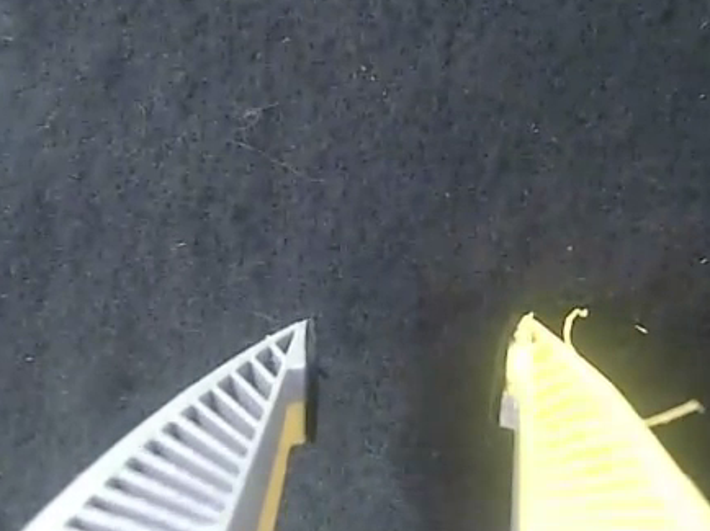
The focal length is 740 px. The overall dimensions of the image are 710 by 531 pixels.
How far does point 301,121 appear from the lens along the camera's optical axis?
16.0 centimetres

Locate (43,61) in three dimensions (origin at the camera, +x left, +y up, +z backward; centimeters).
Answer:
(7.5, 4.9, -18.0)

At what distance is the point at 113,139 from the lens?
171mm

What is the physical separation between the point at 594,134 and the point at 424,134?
34 mm

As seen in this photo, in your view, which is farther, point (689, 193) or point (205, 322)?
point (205, 322)

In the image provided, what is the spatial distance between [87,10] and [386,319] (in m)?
0.105

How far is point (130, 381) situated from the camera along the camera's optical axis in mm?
162

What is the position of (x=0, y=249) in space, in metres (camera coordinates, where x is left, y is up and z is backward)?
(0.081, 0.004, -0.175)

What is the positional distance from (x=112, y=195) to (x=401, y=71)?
0.232ft

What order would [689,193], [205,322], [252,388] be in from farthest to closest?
[205,322] > [689,193] > [252,388]

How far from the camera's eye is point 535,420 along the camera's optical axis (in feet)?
0.346

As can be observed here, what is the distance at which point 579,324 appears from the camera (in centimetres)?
14.0

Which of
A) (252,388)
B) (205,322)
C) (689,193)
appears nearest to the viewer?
(252,388)

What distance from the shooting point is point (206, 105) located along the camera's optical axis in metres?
0.167

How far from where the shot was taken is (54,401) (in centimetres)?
16.6

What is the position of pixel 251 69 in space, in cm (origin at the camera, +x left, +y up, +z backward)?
(2.3, 4.4, -16.5)

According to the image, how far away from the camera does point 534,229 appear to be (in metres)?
0.145

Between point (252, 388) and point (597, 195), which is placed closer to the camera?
point (252, 388)

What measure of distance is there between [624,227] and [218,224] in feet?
0.274

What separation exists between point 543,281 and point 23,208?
11.8cm

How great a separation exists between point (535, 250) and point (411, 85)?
44 mm

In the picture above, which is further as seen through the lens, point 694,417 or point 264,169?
point 264,169

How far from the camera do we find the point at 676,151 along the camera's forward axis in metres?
0.140
